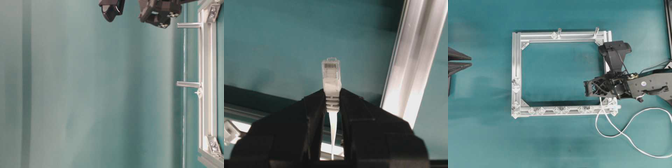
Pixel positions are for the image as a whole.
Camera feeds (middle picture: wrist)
**Can you tell me which is farther away, pixel column 368, row 133 or pixel column 429, row 123?**
Pixel column 429, row 123.

**At what distance from the camera does pixel column 391, row 38 appear?**
Around 8.2in.

**Estimate the camera's range to pixel column 420, row 24.**
Around 6.9in.

**How much farther than pixel column 402, row 40 is pixel column 443, row 81 from the camera?**
Around 1.2in.

**From where this photo was taken, how far away is pixel column 391, row 22?**
Around 8.0in.

